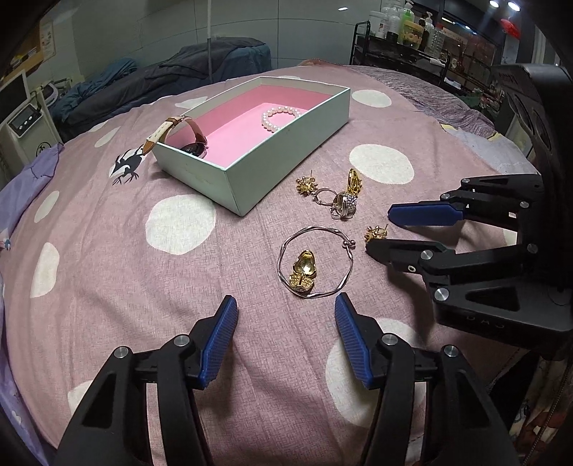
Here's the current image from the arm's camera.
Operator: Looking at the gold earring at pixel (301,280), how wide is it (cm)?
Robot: Around 1.6 centimeters across.
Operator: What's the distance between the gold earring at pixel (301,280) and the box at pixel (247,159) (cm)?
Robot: Approximately 9.0 centimeters.
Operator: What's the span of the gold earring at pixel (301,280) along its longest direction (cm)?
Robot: That's around 2.8 centimeters.
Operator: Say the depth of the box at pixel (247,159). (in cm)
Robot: I'd say 14.4 centimeters.
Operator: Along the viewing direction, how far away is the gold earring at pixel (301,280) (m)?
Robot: Its depth is about 0.136 meters.
